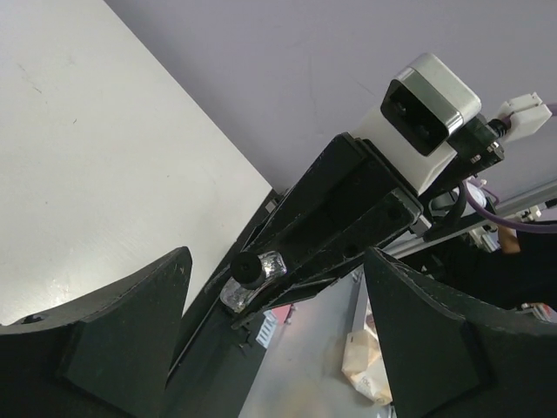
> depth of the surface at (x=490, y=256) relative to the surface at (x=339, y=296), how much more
~82.7 cm.
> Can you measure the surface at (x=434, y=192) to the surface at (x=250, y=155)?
~64.6 cm.
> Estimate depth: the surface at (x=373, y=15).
~61.9 cm.
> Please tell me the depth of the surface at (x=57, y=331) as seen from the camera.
~6.1 cm.
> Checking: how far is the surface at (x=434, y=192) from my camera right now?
~26.8 cm.
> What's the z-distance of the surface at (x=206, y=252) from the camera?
~63.4 cm.
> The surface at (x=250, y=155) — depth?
~86.8 cm.
